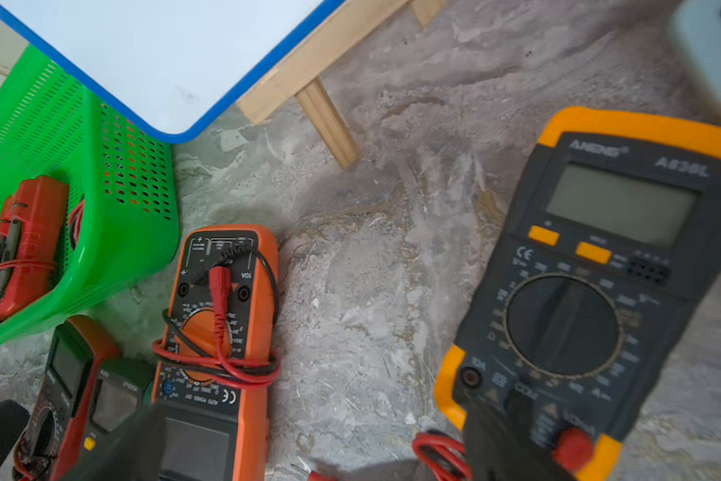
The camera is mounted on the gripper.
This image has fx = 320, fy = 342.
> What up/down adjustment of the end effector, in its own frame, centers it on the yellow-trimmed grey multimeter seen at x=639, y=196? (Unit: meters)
0.05 meters up
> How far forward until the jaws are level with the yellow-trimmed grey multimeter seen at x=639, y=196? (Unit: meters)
0.06 meters
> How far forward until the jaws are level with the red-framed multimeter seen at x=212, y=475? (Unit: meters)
0.05 meters
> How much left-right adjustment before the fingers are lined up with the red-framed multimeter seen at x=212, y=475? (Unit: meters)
0.07 meters to the left
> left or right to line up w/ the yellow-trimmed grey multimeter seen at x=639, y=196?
Right
